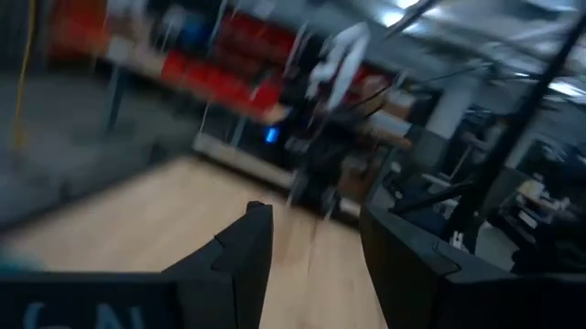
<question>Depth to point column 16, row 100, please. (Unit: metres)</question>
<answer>2.640 metres.</answer>
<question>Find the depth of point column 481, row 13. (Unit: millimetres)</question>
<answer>3593 millimetres.</answer>
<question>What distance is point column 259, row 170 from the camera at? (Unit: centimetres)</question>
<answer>88.7 centimetres.</answer>
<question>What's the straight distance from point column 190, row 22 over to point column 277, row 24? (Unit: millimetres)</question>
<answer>1113 millimetres.</answer>
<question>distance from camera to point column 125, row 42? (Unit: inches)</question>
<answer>101.8 inches.</answer>
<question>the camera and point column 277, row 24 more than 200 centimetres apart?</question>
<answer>Yes.</answer>
